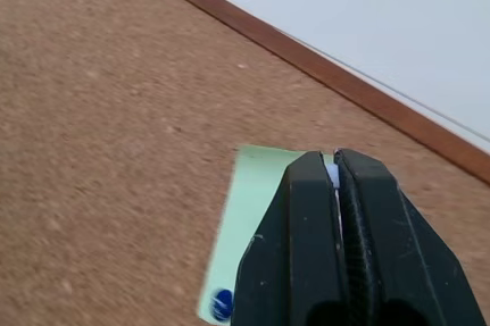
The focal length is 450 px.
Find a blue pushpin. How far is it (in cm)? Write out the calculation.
Pixel: (223, 303)
Endpoints: (222, 289), (222, 322)
Size in pixels = 322 − 289 = 33 px
Actual size ≈ 1.0 cm
Depth = focal length × actual size / size in pixels = 450 × 1.0 / 33 = 13.6 cm
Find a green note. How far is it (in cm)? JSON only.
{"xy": [260, 165], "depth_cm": 19.4}
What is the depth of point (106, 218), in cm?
16.6
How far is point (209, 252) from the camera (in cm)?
16.2
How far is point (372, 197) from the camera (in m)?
0.076
